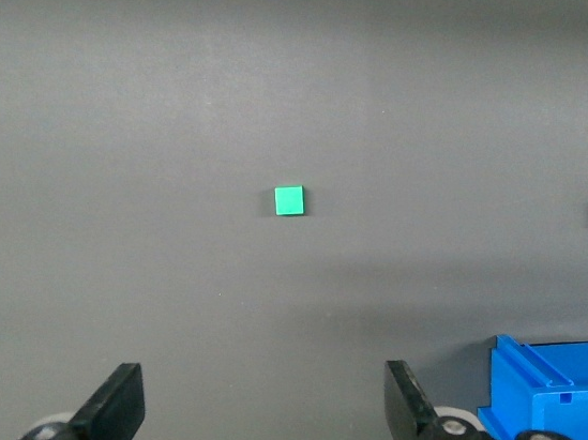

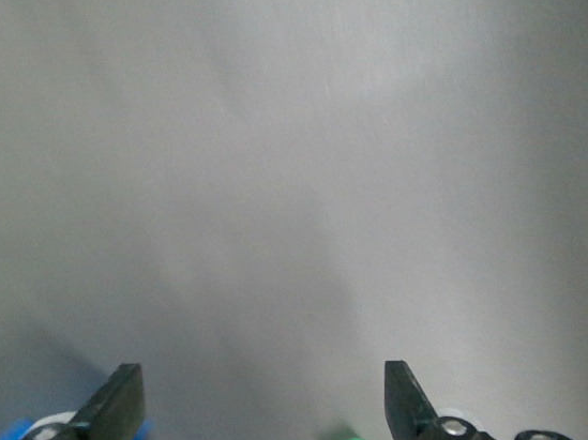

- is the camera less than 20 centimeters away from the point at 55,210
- No
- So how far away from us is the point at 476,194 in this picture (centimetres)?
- 34.0 centimeters
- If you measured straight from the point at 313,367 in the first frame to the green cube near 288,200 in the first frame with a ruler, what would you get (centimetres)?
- 25.1 centimeters
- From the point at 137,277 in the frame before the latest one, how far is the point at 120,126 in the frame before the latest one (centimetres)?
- 21.2 centimeters
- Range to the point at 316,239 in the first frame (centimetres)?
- 58.1 centimeters
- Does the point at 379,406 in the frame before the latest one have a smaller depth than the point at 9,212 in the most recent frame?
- No
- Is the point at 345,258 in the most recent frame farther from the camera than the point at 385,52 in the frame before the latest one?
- No
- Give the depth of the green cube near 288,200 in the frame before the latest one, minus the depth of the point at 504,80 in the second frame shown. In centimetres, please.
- 23.2 centimeters
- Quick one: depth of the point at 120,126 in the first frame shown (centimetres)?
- 56.4 centimeters
